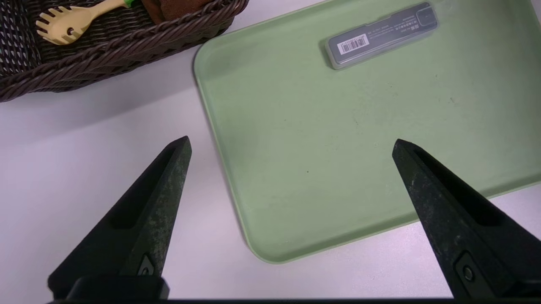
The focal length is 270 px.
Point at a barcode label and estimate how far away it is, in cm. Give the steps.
Location: (356, 42)
Endpoints: (338, 49), (367, 38)
Size in the image = √((367 − 338)² + (49 − 38)²) = 31 px
True size ≈ 3.4 cm
Depth = focal length × true size / size in the image = 270 × 3.4 / 31 = 29.6 cm
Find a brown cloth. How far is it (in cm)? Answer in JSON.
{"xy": [170, 12], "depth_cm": 26.5}
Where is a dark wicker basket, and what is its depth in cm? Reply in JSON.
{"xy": [123, 42], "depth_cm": 23.4}
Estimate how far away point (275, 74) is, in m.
0.32
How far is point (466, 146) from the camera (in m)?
0.30
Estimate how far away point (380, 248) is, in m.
0.30
